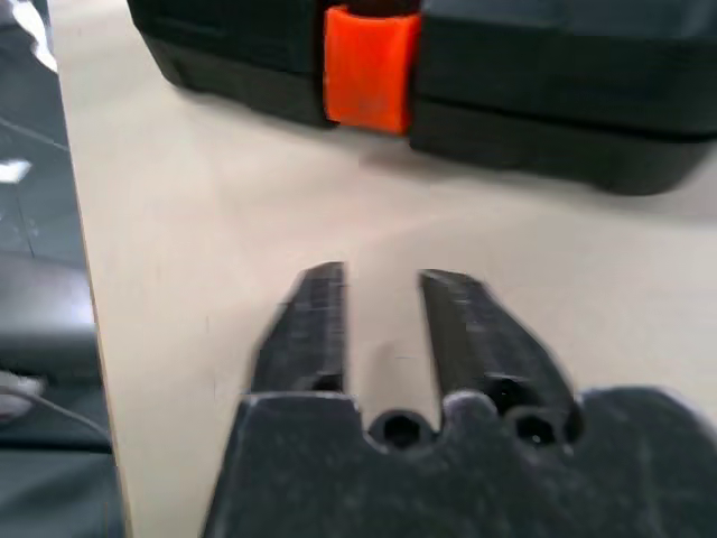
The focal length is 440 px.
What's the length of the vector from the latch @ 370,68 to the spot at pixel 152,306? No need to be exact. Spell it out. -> Eleven centimetres
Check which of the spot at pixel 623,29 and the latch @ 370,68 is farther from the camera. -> The latch @ 370,68
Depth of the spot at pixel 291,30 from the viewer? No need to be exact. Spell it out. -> Fifteen centimetres
